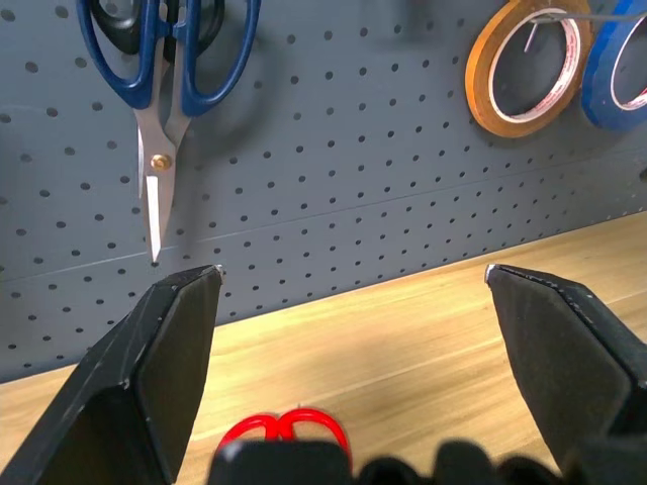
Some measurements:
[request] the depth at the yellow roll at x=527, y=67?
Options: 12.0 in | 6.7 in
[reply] 12.0 in
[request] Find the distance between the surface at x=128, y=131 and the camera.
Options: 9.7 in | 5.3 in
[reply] 9.7 in
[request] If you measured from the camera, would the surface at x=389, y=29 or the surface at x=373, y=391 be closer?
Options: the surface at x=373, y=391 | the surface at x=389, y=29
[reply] the surface at x=389, y=29
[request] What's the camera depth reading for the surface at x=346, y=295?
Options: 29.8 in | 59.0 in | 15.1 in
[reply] 15.1 in
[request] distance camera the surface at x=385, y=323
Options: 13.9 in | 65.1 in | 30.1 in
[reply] 13.9 in
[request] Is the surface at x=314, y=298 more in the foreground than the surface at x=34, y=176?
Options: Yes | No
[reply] No
